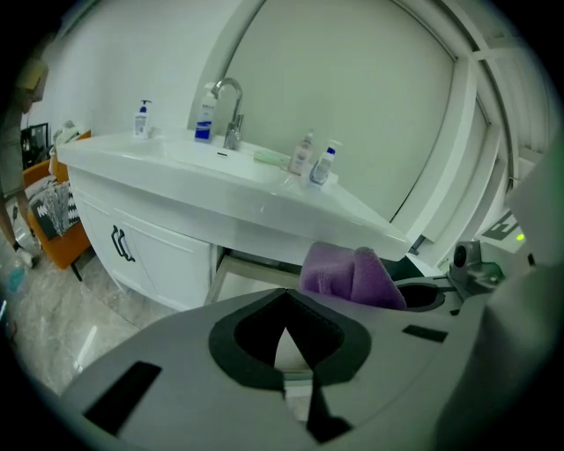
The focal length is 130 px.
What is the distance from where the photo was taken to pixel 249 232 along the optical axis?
21.9 centimetres

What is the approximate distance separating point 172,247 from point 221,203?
20.4 cm

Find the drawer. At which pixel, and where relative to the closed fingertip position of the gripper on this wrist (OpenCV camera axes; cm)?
(245, 271), offset (-10.7, 6.9, 21.4)

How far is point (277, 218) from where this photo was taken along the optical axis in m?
0.16

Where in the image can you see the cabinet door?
(122, 247)

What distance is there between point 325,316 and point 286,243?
0.584 feet

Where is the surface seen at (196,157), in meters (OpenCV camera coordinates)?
(-0.336, -0.257, 0.425)

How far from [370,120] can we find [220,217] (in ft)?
3.19

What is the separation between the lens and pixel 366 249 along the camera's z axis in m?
0.10

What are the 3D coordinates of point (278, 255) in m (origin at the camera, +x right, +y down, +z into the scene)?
(-0.009, 0.059, 0.248)

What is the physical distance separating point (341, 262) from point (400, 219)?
1.25m

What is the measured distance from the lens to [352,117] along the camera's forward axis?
0.60 meters

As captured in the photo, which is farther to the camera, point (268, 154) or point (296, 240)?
point (268, 154)

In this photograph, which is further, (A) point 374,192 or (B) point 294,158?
(A) point 374,192

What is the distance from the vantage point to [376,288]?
0.294 ft

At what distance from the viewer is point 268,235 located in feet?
0.73

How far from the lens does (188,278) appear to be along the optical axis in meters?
0.29

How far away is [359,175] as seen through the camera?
796 millimetres

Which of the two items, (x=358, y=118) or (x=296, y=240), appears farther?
(x=358, y=118)
